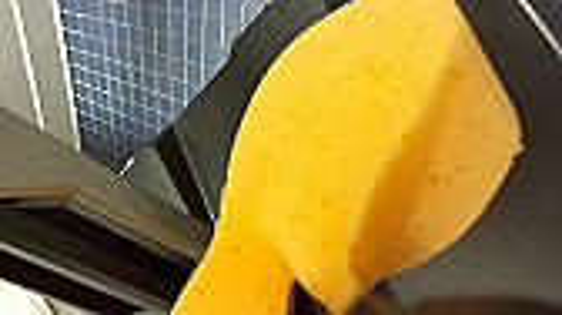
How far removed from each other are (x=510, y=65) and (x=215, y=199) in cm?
36.4

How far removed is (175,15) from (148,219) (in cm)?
61.1

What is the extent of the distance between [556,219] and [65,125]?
1.284m

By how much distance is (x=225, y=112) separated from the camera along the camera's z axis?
39.7 centimetres

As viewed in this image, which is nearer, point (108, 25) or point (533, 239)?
point (533, 239)

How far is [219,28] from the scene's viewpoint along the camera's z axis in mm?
638

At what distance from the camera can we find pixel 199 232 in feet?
0.854

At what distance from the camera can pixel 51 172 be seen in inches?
7.95

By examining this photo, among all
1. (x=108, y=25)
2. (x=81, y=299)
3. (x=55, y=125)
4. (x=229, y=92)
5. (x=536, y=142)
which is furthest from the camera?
(x=55, y=125)

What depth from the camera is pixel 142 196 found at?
0.241 m

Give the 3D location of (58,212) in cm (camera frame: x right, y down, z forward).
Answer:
(-14.9, 3.7, 20.2)

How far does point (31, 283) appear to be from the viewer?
0.235 m

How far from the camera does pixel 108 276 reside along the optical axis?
0.205 meters

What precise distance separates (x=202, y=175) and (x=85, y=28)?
2.468 ft

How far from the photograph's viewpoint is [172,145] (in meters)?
0.465

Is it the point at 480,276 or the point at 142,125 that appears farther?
the point at 142,125

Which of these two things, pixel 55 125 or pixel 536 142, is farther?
pixel 55 125

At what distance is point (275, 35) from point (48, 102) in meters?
1.028

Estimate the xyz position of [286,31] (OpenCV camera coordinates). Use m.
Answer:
(0.013, -0.124, 0.282)

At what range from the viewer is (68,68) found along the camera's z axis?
3.250 feet

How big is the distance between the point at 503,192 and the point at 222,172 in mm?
316

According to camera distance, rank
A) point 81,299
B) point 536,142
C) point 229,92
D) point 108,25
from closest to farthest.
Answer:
point 536,142, point 81,299, point 229,92, point 108,25

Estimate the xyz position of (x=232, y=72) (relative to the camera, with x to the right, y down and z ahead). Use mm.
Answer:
(-47, -103, 341)
